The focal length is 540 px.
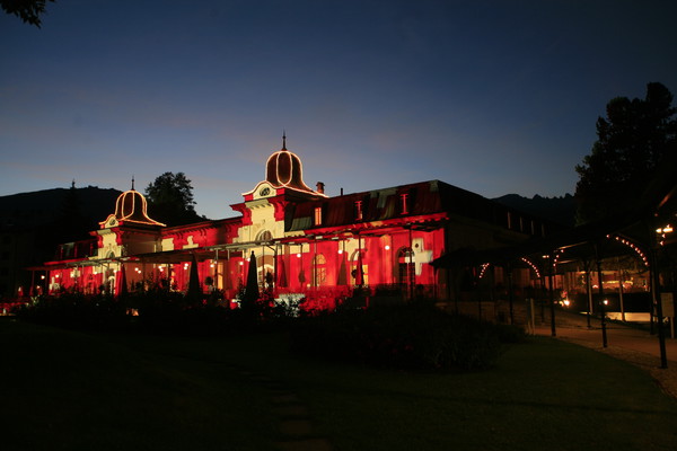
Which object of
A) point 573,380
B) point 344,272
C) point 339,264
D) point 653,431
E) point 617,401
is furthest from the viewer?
point 339,264

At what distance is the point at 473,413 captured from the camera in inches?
284

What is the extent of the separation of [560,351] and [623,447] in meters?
8.77

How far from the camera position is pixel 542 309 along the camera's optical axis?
25.0 meters

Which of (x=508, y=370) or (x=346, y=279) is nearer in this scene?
(x=508, y=370)

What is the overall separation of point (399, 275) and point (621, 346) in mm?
15955

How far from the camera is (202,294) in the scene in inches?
835

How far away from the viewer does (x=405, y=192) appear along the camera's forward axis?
30641mm

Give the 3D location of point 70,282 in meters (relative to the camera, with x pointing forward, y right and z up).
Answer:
(52.25, -25.70, -5.46)

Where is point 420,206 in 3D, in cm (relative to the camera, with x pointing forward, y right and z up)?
(2970, 446, 102)

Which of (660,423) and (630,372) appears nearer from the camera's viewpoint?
(660,423)

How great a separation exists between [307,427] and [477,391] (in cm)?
335

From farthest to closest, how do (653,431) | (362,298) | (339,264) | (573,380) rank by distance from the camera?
1. (339,264)
2. (362,298)
3. (573,380)
4. (653,431)

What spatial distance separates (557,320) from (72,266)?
42390mm

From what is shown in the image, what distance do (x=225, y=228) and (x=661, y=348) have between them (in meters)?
32.1

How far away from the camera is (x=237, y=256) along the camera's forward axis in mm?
38688

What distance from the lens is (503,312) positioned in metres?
25.3

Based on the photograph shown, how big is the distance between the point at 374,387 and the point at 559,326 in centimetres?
1638

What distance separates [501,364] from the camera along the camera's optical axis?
38.4ft

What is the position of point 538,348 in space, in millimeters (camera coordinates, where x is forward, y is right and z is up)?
(14570, 5356, -3304)

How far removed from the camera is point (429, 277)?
2886 centimetres

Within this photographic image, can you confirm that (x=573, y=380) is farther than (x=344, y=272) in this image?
No

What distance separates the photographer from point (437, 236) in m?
29.0
